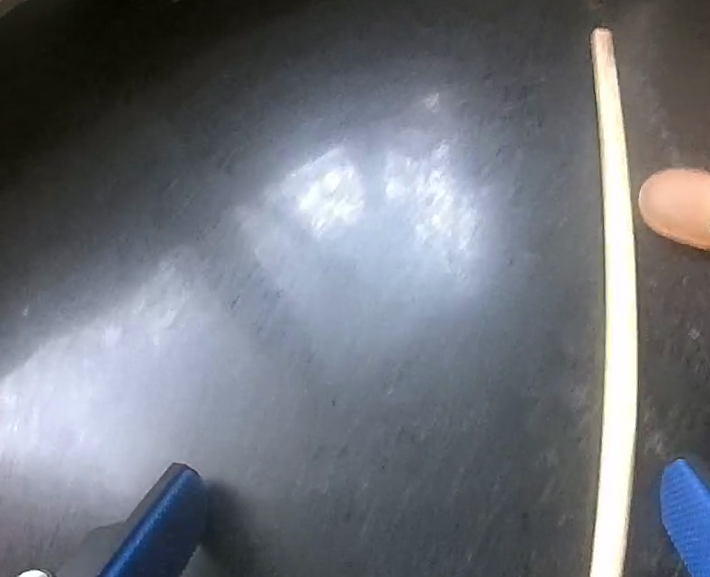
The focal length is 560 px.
i need the depth for the surface at 259,334
Report lengths in centimeters.
13 centimetres
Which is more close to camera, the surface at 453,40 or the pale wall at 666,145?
I can't spot any pale wall.
Locate the glossy black table and estimate the distance from the camera (centimeters).
211,302, 14 centimetres
